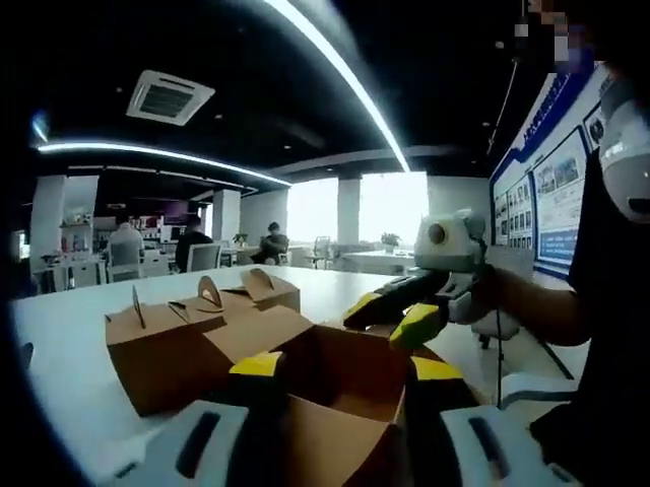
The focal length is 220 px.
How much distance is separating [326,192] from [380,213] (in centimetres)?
138.1

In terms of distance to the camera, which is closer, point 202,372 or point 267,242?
point 202,372

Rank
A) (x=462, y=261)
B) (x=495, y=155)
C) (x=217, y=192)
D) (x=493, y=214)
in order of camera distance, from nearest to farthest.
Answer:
1. (x=462, y=261)
2. (x=495, y=155)
3. (x=493, y=214)
4. (x=217, y=192)

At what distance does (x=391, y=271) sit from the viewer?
2760mm

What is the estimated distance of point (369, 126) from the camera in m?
2.91

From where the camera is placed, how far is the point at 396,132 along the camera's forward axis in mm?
2970

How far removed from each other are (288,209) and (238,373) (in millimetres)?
5434

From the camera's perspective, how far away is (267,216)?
5.21m

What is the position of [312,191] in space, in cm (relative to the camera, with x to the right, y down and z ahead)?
(-69.3, -171.1, 498.6)

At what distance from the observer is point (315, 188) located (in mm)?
4960

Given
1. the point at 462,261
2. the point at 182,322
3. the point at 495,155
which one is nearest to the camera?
the point at 182,322

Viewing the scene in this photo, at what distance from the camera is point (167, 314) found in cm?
16.8

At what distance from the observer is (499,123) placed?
2017mm

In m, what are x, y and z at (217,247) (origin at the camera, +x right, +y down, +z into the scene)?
(-1.339, -0.161, 2.062)

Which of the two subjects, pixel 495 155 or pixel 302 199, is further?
pixel 302 199

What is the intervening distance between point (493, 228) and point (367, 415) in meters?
4.63

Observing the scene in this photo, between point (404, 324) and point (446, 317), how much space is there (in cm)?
5.3

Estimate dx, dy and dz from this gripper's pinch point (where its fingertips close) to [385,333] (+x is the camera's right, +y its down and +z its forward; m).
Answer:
(0.042, 0.013, 0.057)

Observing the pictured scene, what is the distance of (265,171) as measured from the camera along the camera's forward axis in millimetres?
4443

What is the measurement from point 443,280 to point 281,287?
231 millimetres

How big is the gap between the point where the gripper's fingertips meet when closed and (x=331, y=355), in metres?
0.08

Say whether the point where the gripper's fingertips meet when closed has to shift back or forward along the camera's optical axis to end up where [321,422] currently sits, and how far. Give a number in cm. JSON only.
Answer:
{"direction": "back", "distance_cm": 4.5}

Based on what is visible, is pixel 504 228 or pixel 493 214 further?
pixel 493 214

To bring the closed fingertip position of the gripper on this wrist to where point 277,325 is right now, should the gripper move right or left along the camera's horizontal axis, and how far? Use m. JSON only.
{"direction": "left", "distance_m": 0.054}

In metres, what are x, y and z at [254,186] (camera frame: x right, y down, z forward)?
(-2.245, -1.965, 5.012)

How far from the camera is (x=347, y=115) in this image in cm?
257.8

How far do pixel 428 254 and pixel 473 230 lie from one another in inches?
2.47
